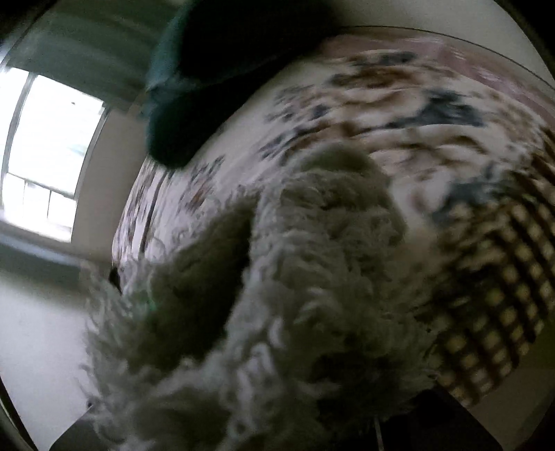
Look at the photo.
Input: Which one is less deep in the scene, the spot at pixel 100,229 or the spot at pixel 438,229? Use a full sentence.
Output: Looking at the spot at pixel 100,229 and the spot at pixel 438,229, what sits nearer the lens is the spot at pixel 438,229.
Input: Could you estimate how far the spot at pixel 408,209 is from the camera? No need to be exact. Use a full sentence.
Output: The spot at pixel 408,209 appears at a camera distance of 15 cm.
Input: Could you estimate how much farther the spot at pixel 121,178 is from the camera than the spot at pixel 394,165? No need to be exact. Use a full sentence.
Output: Measured from the camera, the spot at pixel 121,178 sits behind the spot at pixel 394,165 by 128 cm.
